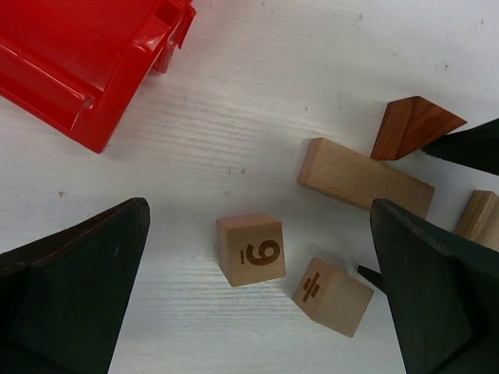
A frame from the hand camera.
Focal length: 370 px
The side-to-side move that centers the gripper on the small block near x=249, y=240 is 0.5 centimeters left.
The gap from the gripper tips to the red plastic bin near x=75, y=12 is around 14.1 centimeters.
